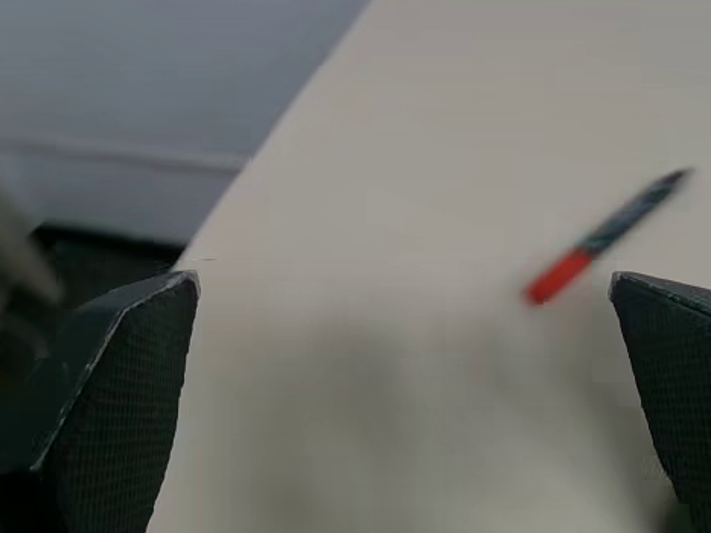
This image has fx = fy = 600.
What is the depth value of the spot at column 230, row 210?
Close to 35.1 cm.

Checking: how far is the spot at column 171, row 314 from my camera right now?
The camera is 9.4 cm from the spot at column 171, row 314.

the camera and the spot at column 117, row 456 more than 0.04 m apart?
Yes

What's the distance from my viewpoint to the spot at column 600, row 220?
I'd say 31.4 cm.

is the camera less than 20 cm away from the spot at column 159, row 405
Yes

